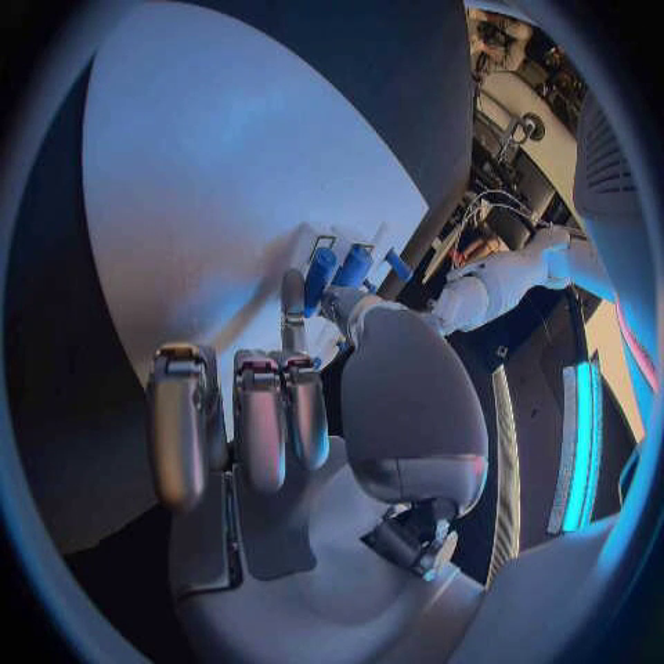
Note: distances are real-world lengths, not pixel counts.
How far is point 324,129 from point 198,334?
12.1cm

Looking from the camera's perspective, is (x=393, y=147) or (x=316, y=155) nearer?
(x=316, y=155)

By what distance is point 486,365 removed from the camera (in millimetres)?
2419

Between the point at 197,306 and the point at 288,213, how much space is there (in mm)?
68

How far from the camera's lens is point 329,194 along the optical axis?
11.1 centimetres

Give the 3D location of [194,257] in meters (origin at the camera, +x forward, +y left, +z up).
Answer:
(0.073, 0.063, 0.028)

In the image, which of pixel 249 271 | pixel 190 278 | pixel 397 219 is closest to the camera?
pixel 190 278

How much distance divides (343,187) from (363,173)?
0.020 meters

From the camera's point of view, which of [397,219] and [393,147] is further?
[397,219]

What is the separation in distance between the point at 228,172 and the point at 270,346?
0.470 ft

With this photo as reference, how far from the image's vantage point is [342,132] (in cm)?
8.3

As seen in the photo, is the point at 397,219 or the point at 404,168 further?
the point at 397,219

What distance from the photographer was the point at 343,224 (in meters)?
0.145

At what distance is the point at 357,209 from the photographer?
14.4 cm

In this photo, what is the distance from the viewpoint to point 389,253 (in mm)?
250

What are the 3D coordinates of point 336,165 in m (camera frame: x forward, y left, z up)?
(0.098, -0.006, 0.082)

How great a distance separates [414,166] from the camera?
0.519 ft

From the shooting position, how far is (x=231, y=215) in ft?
0.246

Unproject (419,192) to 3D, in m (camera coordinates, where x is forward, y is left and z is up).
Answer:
(0.213, -0.128, 0.154)

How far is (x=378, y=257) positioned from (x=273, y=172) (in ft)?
0.635

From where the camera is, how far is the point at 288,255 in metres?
0.123

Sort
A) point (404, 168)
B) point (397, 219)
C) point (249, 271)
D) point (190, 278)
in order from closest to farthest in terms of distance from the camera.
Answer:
point (190, 278), point (249, 271), point (404, 168), point (397, 219)

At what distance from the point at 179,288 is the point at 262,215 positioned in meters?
0.052
